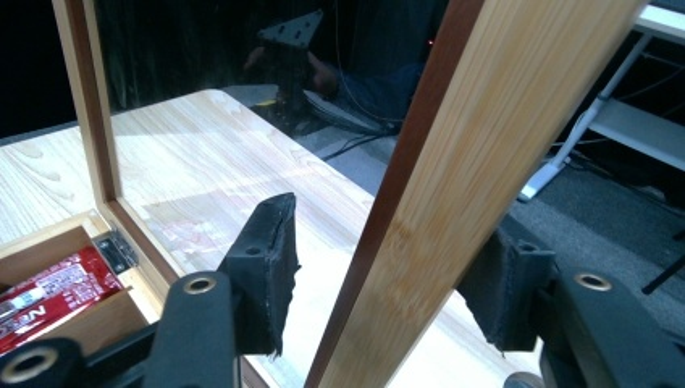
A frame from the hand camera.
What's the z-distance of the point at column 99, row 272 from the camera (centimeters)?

23.4

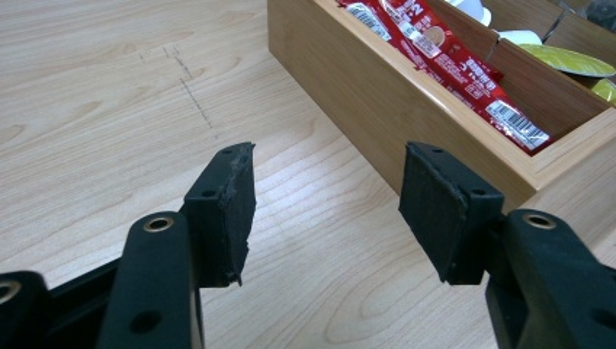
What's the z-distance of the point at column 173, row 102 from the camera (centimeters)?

24.0

